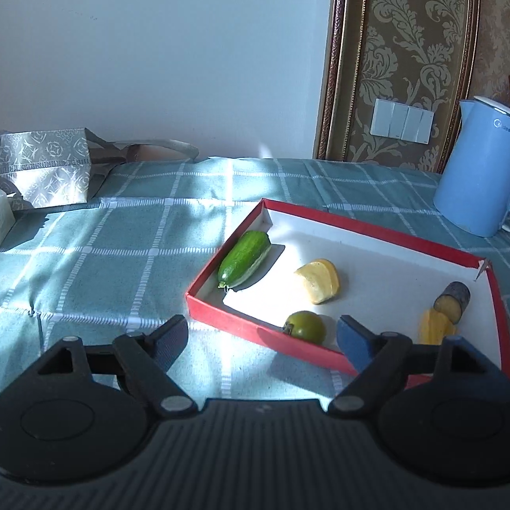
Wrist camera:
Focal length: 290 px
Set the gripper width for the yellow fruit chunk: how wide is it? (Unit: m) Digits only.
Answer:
0.036
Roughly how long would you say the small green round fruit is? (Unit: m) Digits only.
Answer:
0.035
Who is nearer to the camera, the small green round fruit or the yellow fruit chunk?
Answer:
small green round fruit
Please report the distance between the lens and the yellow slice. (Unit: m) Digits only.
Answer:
0.230
